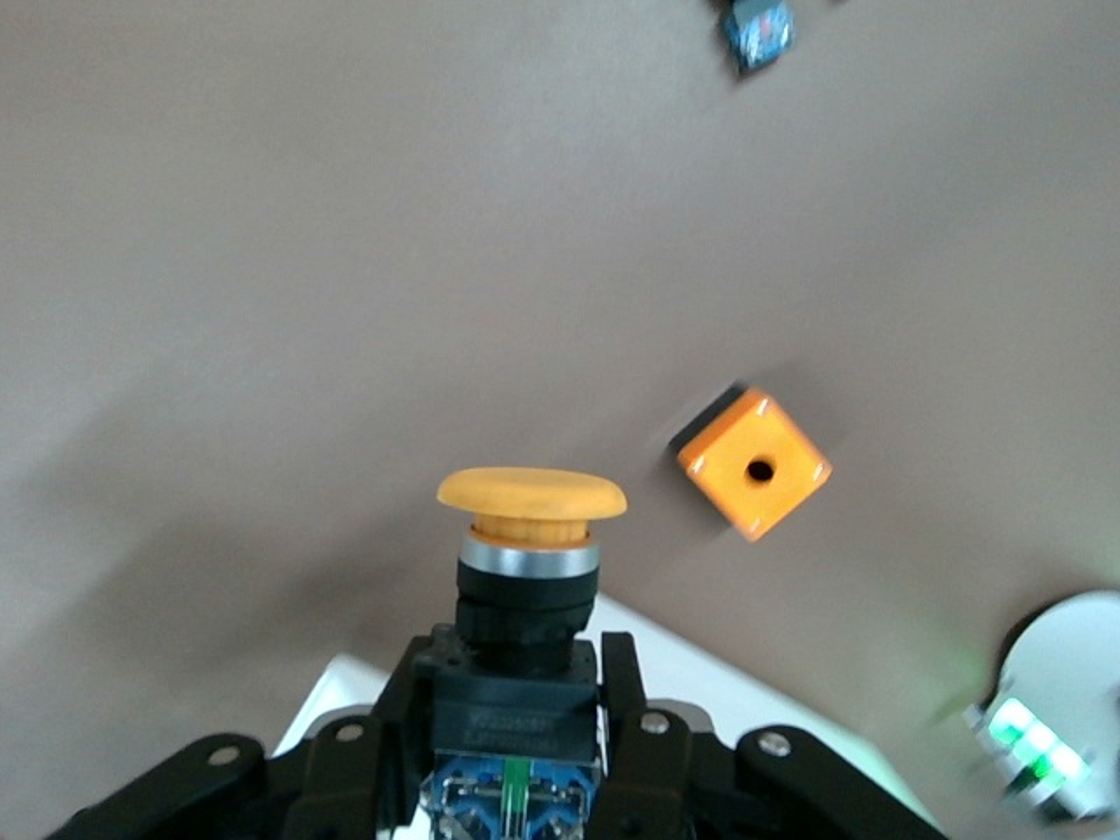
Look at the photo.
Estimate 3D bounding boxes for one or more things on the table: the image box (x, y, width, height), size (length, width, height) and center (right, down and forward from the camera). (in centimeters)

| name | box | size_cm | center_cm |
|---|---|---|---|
| orange block | [670, 387, 161, 155] | [8.8, 7.9, 6.1] | [13.8, 2.5, 51.0] |

